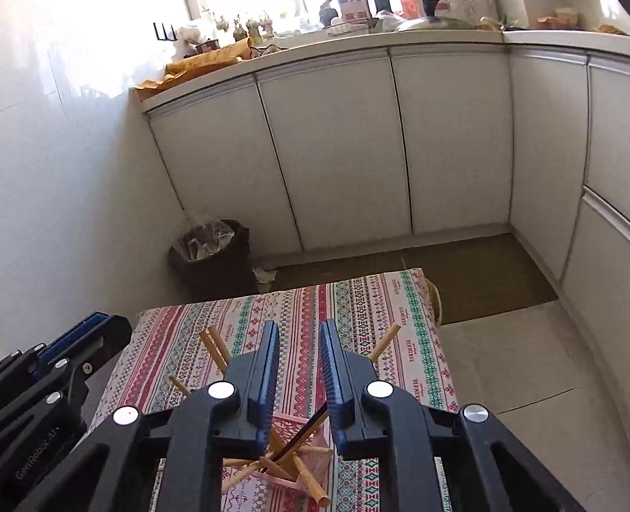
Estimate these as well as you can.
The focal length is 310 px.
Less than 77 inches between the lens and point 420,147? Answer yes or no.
yes
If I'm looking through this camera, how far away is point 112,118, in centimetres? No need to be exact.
69 centimetres
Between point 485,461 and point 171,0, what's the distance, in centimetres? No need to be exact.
170 centimetres
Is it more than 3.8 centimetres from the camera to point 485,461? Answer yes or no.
yes
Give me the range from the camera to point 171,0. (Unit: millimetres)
973 millimetres
